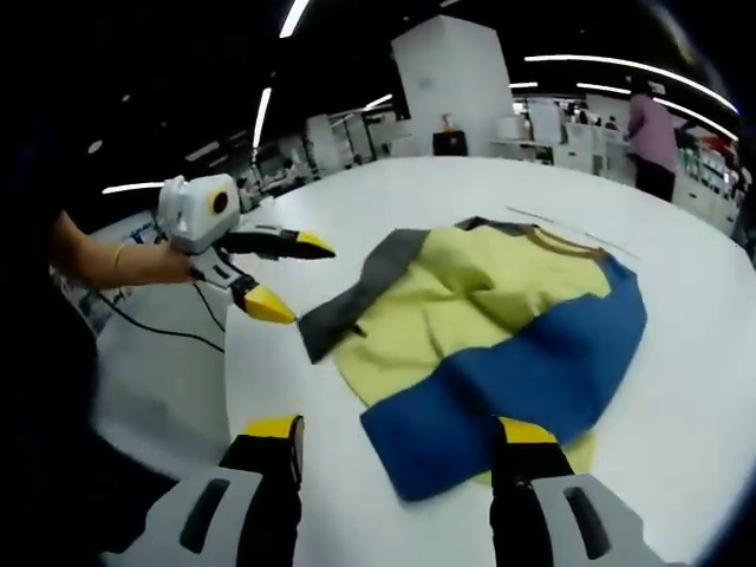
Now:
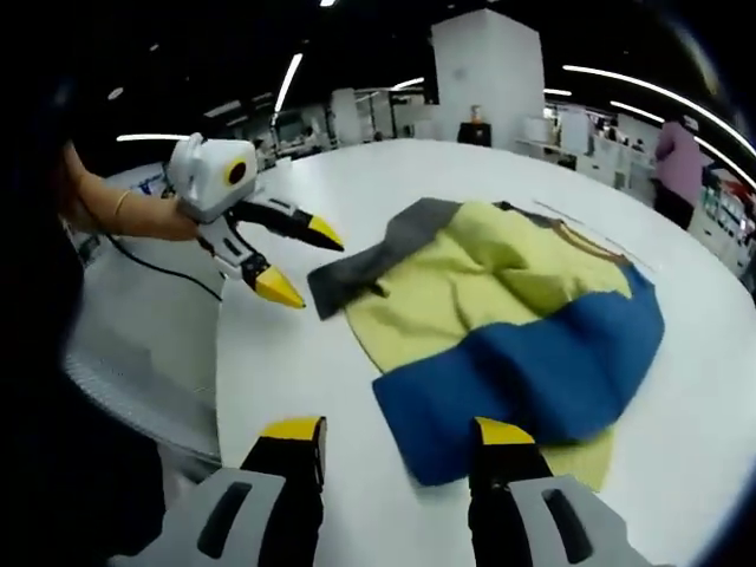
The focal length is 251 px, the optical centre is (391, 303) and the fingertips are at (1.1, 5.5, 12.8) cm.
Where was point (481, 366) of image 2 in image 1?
[455, 392]
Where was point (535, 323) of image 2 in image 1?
[505, 342]
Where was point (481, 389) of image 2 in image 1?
[455, 412]
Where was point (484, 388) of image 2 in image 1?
[458, 411]
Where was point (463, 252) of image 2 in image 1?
[434, 280]
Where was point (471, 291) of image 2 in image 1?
[443, 319]
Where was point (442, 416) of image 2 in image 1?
[423, 440]
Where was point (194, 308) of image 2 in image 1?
[200, 362]
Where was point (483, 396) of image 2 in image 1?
[457, 419]
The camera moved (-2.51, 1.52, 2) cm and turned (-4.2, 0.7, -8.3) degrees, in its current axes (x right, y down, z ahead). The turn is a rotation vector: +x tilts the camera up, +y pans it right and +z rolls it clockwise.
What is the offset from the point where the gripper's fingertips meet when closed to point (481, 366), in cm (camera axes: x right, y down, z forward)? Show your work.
Same point in image 1: (455, 392)
Lens distortion: too large to triangulate
Estimated depth: about 15.5 cm
Right of the camera: about 5.9 cm
Down from the camera: about 4.2 cm
Offset = (right, down, depth) - fingertips = (5.9, 4.2, 15.5) - (1.1, 5.5, 12.8) = (4.8, -1.3, 2.7) cm
Would closing now pinch that exact spot? no
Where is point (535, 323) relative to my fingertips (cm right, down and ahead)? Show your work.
Same point in image 1: (505, 342)
Lens distortion: too large to triangulate
Estimated depth: about 17.2 cm
Right of the camera: about 11.2 cm
Down from the camera: about 1.5 cm
Offset = (right, down, depth) - fingertips = (11.2, 1.5, 17.2) - (1.1, 5.5, 12.8) = (10.1, -4.0, 4.4) cm
Would closing now pinch that exact spot? no
